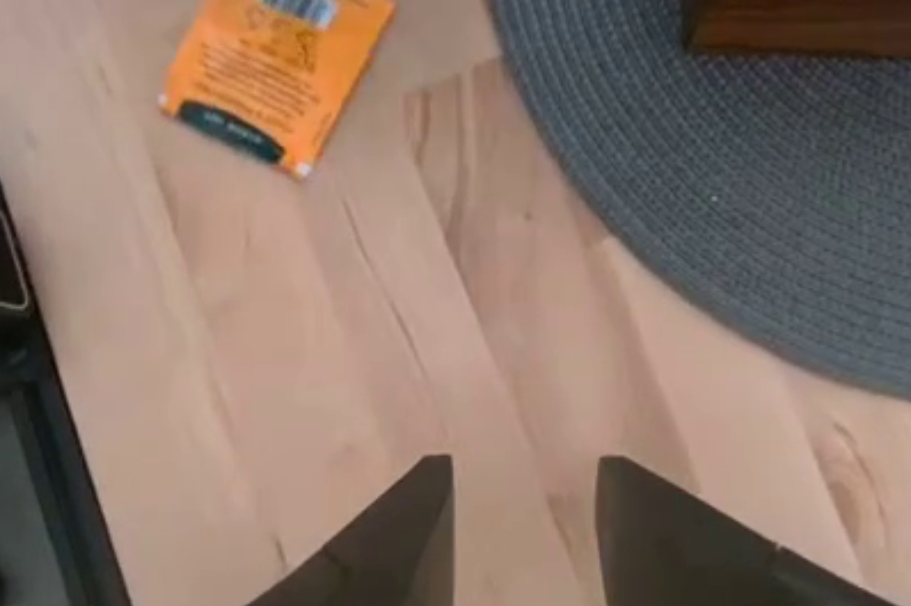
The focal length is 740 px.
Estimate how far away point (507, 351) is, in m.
0.264
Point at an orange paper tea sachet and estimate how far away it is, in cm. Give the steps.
Position in the image: (282, 35)
Opposite edges: (197, 15), (349, 93)
Size in the image = sqrt((349 - 197)^2 + (93 - 15)^2) = 171 px
Real size: about 6.7 cm
Distance = focal length * real size / size in the image = 740 * 6.7 / 171 = 29.0 cm
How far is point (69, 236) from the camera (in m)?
0.275
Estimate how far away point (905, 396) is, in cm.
25.5
